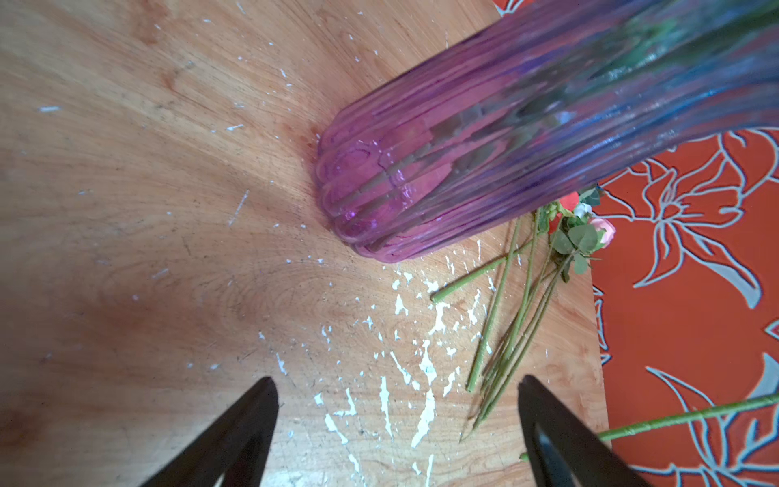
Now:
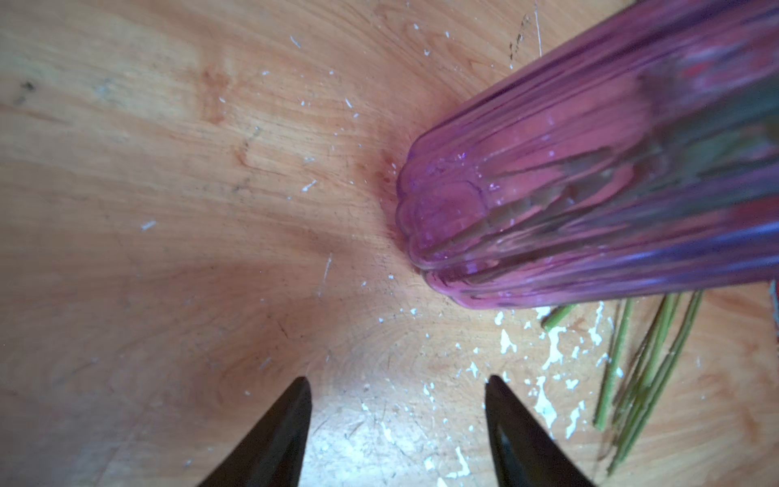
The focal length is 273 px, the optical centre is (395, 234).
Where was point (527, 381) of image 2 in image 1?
[415, 342]
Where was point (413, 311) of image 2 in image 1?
[320, 260]
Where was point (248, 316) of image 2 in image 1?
[150, 224]
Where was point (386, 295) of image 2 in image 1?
[296, 240]
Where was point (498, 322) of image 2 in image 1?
[395, 287]
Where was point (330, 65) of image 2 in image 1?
[271, 38]
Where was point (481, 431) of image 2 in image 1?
[371, 377]
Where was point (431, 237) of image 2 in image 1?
[341, 188]
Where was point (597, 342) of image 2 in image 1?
[473, 322]
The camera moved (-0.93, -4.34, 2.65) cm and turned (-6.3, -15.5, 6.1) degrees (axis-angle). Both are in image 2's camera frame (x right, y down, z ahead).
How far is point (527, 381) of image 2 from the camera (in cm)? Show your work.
Same point in image 1: (415, 342)
Lens distortion: small, but non-square pixels can throw off triangulation
Depth by eye ≈ 19.0 cm
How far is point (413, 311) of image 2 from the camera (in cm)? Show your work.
Same point in image 1: (320, 260)
Lens distortion: small
Corrected for the turn = (320, 260) rotated by (6.3, 15.5, -6.1) degrees = (397, 233)
Disparity in y = 233 − 311 = -78 px
Pixels from centre = 233 − 234 = -1 px
Depth = (focal length × move down − pixels from centre × move ahead) / disparity = (273 × (-4.34) − (-1) × 2.65) / (-78) = (-1184.82 − (-2.65)) / (-78) = -1182.17 / (-78) = 15.2 cm
